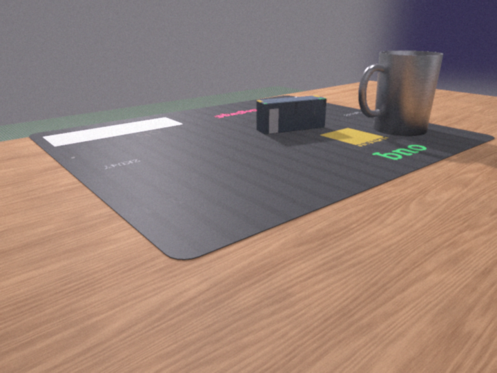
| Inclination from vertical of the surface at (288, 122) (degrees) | 0 deg |
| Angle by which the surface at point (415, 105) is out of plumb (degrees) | 2 deg |
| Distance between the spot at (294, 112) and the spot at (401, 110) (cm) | 12.9 centimetres |
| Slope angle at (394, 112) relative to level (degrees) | 88 deg |
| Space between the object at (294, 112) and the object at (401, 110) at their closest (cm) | 4.1 centimetres |
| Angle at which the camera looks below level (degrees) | 22 deg |
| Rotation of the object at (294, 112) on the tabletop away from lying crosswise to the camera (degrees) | 24 deg |
